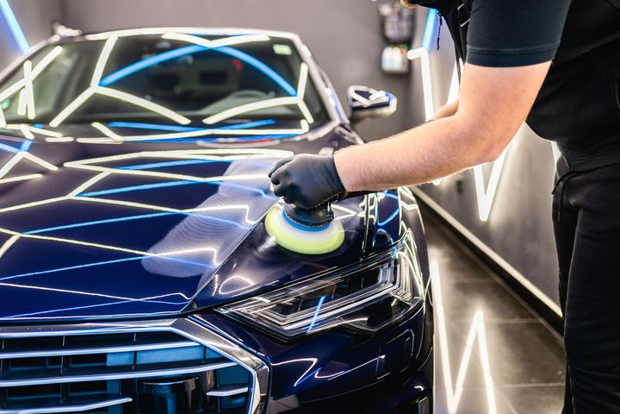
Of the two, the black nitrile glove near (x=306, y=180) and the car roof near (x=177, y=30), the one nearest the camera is the black nitrile glove.
